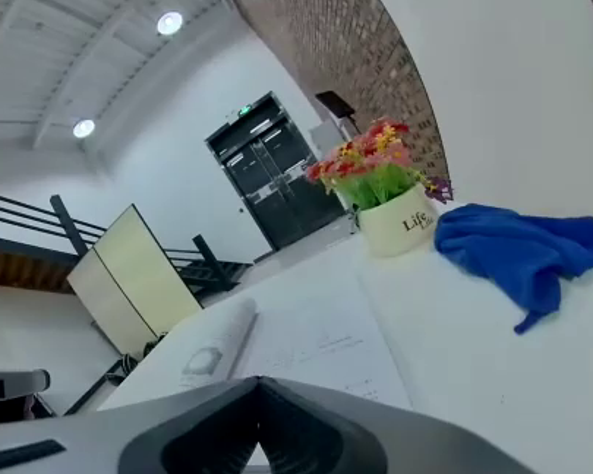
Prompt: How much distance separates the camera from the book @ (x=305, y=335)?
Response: 24.5 cm

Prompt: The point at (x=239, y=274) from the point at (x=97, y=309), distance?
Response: 311.8 cm

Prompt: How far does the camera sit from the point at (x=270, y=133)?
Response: 492.1 cm

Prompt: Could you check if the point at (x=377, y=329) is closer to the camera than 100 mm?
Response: No

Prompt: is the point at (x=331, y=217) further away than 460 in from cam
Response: No

